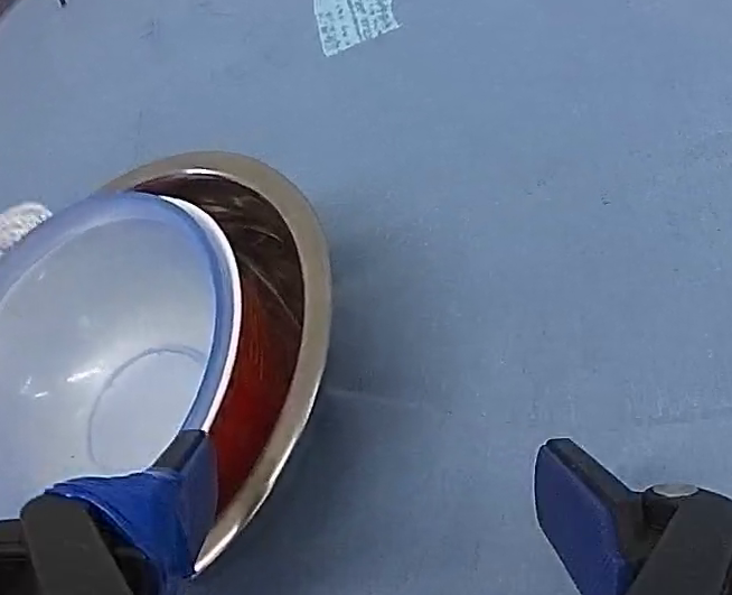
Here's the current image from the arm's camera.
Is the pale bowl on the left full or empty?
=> The pale bowl looks empty.
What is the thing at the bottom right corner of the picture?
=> A gripper finger with a blue pad
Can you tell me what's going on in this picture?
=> A gripper with blue-padded fingers is over a blue-grey surface, with a pale bowl and a metal-rimmed bowl on the left.
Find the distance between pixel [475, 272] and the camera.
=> Its depth is about 240 millimetres.
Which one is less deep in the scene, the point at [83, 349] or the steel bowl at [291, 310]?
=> The steel bowl, by the look of it.
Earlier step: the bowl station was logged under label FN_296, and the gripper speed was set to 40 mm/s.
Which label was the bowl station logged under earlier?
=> FN_296
